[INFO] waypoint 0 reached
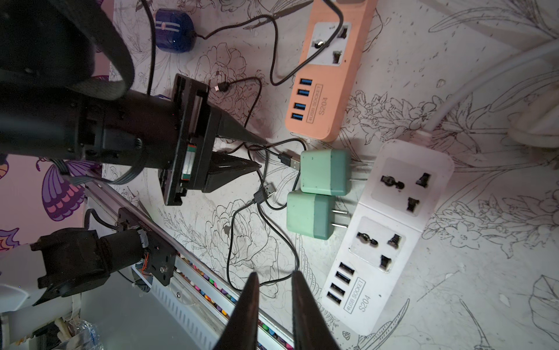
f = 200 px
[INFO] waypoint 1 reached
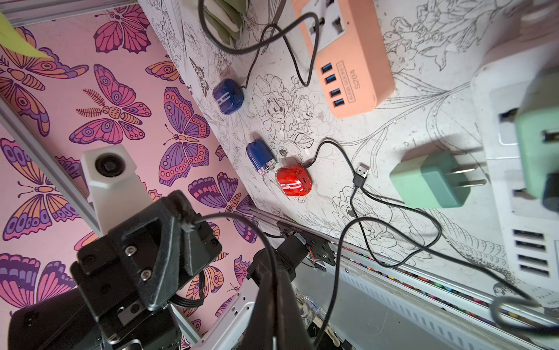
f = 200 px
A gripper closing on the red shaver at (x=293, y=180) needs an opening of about 6.0 centimetres.
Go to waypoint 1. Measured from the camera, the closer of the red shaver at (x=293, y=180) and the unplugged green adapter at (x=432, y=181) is the unplugged green adapter.
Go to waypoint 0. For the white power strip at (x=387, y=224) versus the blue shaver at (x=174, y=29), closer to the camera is the white power strip.
